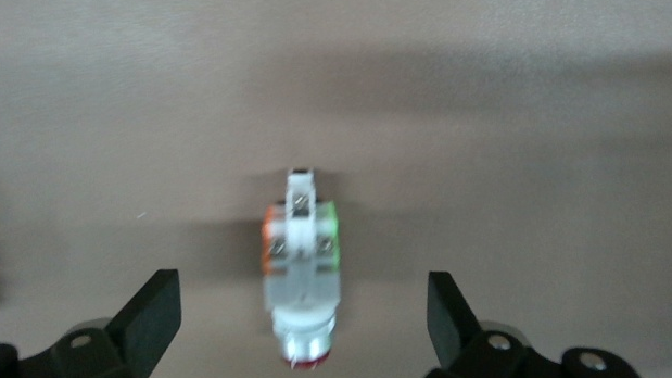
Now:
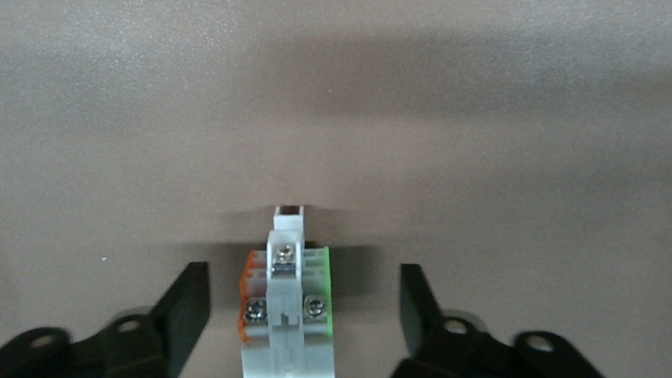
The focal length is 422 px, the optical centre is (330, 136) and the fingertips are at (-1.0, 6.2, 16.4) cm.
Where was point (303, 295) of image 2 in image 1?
[315, 236]
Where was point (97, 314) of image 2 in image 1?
[136, 262]
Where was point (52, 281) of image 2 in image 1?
[97, 234]
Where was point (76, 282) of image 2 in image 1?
[117, 236]
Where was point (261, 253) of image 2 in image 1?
[276, 208]
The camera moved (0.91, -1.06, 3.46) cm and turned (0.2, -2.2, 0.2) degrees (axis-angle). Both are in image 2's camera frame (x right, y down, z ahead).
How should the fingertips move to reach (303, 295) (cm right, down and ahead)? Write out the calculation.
In image 1: (315, 236)
Lens distortion: small
Corrected for the turn = (315, 236) rotated by (-0.2, 2.2, -0.2) degrees = (332, 238)
Parallax in y = 238 - 295 = -57 px
Pixels from centre = 238 - 136 = 102 px
Depth = (focal length * move down - pixels from centre * move ahead) / parallax = (422 * (-1.06) - 102 * 3.46) / (-57) = (-447.32 - 352.92) / (-57) = -800.24 / (-57) = 14.0 cm
Right of the camera = (x - centre x) * depth / focal length = (303 - 330) * 14.0 / 422 = -0.9 cm
Down from the camera = (y - centre y) * depth / focal length = (295 - 136) * 14.0 / 422 = 5.3 cm
Offset = (right, down, depth) - fingertips = (-0.9, 5.3, 14.0) - (-1.0, 6.2, 16.4) = (0.1, -0.9, -2.4) cm
If I closed now, would that point be between the fingertips? maybe
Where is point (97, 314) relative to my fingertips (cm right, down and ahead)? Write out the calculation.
In image 1: (136, 262)
Lens distortion: small
Corrected for the turn = (136, 262) rotated by (-0.2, 2.2, -0.2) degrees = (156, 262)
Parallax in x = 156 - 97 = 59 px
Pixels from centre = 156 - 330 = -174 px
Depth = (focal length * move right - pixels from centre * move ahead) / parallax = (422 * 0.91 - (-174) * 3.46) / 59 = (384.02 - (-602.04)) / 59 = 986.06 / 59 = 16.7 cm
Right of the camera = (x - centre x) * depth / focal length = (97 - 330) * 16.7 / 422 = -9.2 cm
Down from the camera = (y - centre y) * depth / focal length = (314 - 136) * 16.7 / 422 = 7.0 cm
Offset = (right, down, depth) - fingertips = (-9.2, 7.0, 16.7) - (-1.0, 6.2, 16.4) = (-8.2, 0.8, 0.3) cm
If I closed now, would that point be between the fingertips? no
